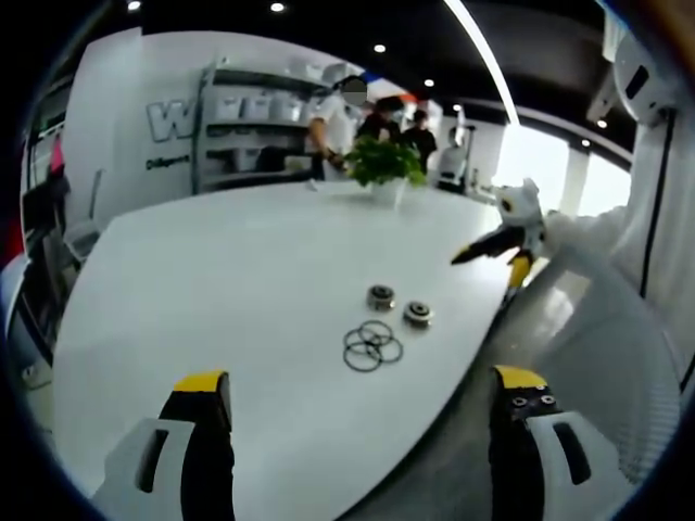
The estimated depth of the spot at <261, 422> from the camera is 0.157 metres.
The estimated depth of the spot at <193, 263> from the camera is 0.371 metres.
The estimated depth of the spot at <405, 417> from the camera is 0.181 metres.
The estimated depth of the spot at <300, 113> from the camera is 1.995 metres.
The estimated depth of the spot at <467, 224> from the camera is 0.902 metres.
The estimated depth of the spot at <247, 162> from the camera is 2.002 metres.
